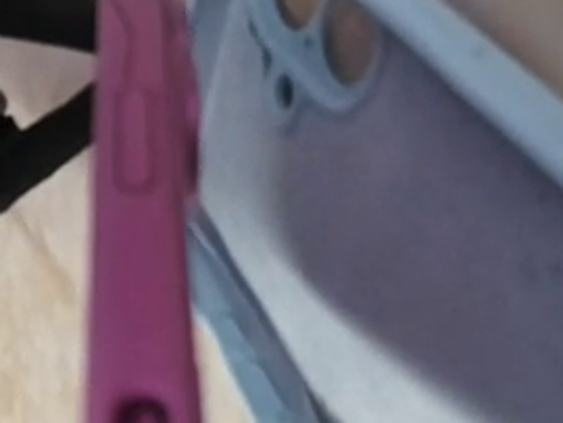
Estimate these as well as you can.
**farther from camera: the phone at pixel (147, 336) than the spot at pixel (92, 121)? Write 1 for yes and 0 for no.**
0

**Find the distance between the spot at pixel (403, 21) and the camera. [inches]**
About 5.5 in.

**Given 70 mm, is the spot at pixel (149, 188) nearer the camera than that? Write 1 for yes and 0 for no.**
0

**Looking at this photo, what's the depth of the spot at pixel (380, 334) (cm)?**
About 16.7 cm from the camera.

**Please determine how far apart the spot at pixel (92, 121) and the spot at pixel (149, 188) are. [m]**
That's roughly 0.142 m.

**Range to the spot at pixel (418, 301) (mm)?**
Around 159 mm.

